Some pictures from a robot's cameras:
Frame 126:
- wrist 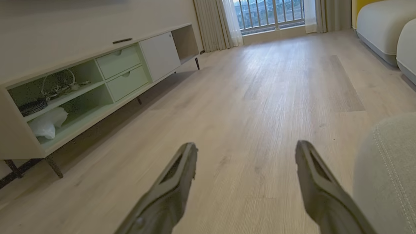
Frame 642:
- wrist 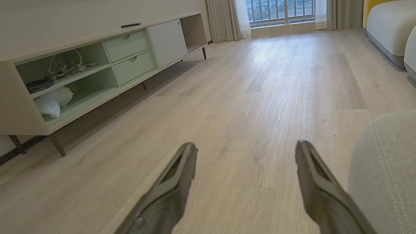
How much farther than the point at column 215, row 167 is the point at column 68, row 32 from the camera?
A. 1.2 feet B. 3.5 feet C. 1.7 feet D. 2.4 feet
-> D. 2.4 feet
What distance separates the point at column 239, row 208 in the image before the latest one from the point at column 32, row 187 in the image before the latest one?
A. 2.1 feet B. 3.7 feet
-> B. 3.7 feet
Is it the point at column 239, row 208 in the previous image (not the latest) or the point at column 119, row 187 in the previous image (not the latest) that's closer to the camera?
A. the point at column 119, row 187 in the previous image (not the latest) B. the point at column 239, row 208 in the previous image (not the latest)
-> B. the point at column 239, row 208 in the previous image (not the latest)
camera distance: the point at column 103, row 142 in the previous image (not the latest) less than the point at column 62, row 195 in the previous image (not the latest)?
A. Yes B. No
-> B. No
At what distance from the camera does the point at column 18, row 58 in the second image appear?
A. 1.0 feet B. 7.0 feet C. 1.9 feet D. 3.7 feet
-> D. 3.7 feet
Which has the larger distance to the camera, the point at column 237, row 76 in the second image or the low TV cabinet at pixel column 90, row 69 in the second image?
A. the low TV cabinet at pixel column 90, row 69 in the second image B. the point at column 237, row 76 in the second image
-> B. the point at column 237, row 76 in the second image
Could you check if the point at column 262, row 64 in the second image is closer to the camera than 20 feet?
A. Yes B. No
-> A. Yes
